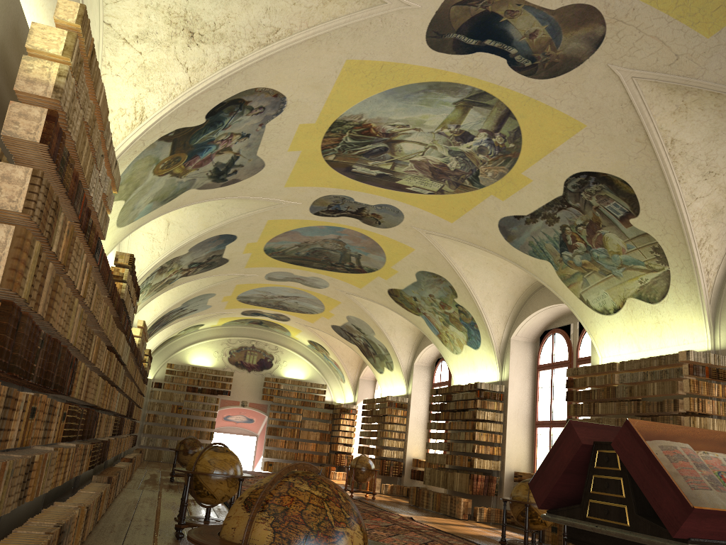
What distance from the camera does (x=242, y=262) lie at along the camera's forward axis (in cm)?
2089

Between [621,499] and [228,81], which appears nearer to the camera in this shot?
[621,499]

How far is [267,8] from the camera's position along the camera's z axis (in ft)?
26.7

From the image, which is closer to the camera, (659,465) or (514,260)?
(659,465)

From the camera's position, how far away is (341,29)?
28.4 feet

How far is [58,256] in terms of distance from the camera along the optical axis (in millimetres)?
5799

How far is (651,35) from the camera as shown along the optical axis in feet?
27.8

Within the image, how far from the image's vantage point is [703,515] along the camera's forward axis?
3.87 metres

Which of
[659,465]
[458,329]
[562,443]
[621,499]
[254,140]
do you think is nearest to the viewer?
[659,465]

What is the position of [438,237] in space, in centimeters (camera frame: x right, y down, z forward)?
(200, -126, 1664)

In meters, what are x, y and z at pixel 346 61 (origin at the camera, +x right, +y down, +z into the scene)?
(-0.25, -3.39, 9.52)

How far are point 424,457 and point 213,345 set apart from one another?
13847 millimetres

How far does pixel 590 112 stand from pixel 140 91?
6.95m

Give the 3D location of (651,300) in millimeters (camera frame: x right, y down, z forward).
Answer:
(5832, 312, 12689)

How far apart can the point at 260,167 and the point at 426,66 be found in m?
4.47

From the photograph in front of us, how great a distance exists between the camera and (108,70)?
8.45 meters

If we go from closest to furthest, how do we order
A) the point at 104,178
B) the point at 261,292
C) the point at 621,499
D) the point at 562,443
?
1. the point at 621,499
2. the point at 562,443
3. the point at 104,178
4. the point at 261,292

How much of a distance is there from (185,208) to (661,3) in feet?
36.2

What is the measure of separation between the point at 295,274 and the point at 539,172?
486 inches

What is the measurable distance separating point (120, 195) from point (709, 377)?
10.4 metres

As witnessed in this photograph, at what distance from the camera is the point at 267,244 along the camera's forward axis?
62.7ft

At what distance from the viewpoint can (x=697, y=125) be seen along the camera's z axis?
32.2 feet

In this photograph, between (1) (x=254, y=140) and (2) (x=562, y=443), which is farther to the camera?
(1) (x=254, y=140)
